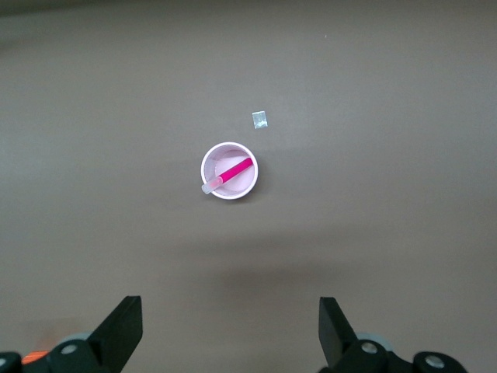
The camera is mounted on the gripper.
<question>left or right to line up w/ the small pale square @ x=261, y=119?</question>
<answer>Right, I think.</answer>
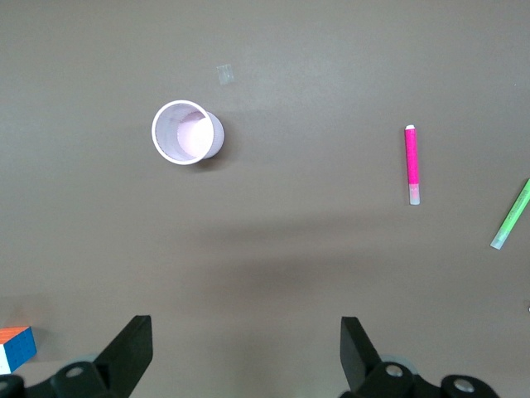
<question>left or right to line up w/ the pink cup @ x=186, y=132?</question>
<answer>Left, I think.</answer>
